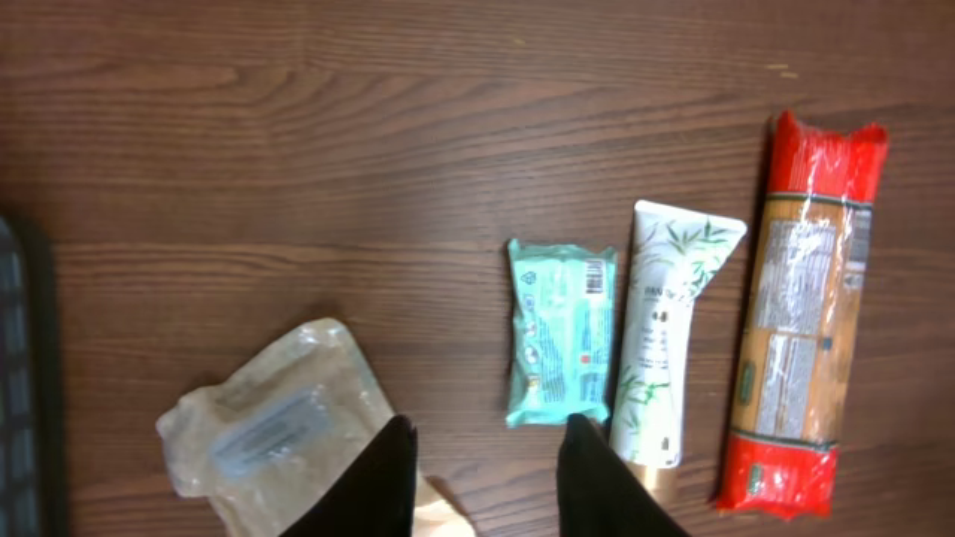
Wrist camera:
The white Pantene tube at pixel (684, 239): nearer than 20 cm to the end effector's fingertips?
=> no
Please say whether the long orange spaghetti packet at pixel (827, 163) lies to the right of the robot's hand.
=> yes
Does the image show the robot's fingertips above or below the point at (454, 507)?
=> In the image, the robot's fingertips are above the point at (454, 507).
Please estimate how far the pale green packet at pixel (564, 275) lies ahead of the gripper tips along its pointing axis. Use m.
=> Estimated 0.232 m.
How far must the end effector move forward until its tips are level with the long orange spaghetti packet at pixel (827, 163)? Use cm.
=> Looks like 27.5 cm.
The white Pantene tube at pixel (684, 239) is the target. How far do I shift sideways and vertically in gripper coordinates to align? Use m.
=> Go 0.144 m right and 0.059 m down.
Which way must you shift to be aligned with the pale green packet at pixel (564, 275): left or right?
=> Right, I think.
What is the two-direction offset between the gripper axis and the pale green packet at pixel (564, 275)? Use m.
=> Shift 0.059 m right and 0.080 m down.
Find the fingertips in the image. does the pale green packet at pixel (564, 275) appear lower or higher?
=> The pale green packet at pixel (564, 275) is higher in the image.
